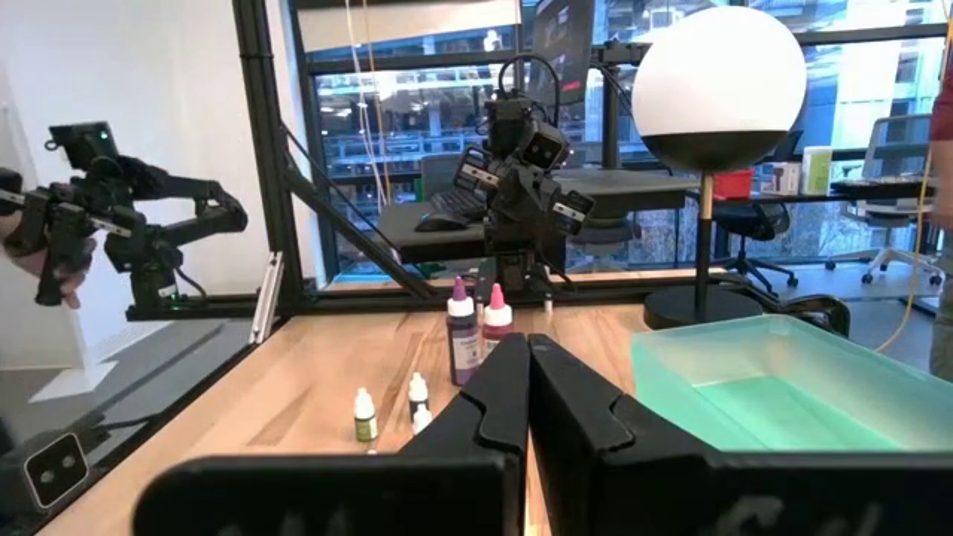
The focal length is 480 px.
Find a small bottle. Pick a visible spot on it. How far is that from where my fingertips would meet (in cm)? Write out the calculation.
Where the fingertips would meet: pixel (526, 352), depth ~ 10.9 cm
Small bottle: pixel (365, 417), depth ~ 43.0 cm
Ahead = object depth - fingertip depth = 43.0 - 10.9 = 32.1 cm
Right of the fingertips ~ -11.3 cm
Down from the fingertips ~ 11.4 cm
Straight-line distance = sqrt(ahead**2 + right**2 + down**2) = sqrt(32.1**2 + (-11.3)**2 + 11.4**2) = 35.9 cm
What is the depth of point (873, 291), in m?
3.086
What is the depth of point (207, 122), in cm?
280.6
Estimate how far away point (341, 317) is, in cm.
75.2
